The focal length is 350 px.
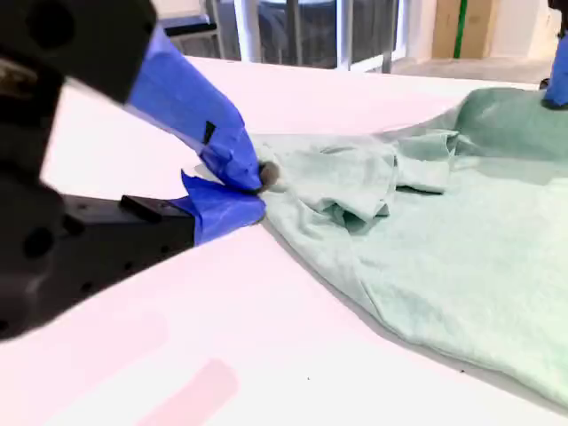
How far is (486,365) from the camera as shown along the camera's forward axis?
16.2 centimetres
